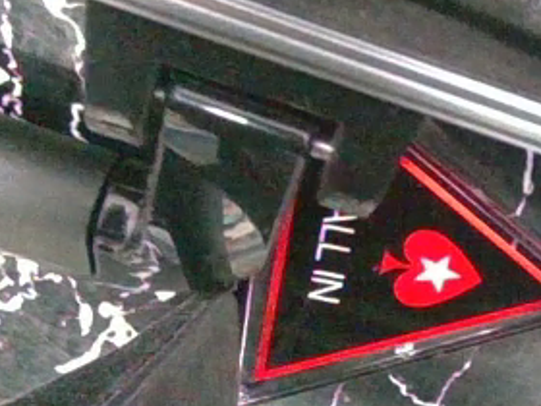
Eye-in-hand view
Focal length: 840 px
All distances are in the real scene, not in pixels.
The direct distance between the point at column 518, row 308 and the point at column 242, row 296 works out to 4.7 cm.
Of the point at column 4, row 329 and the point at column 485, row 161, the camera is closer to the point at column 485, row 161.
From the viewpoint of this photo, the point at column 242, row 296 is 14.7 cm away.
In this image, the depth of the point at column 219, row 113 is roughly 9.5 cm.
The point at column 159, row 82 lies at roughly 9.3 cm from the camera.
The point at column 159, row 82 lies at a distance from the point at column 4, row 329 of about 9.0 cm.
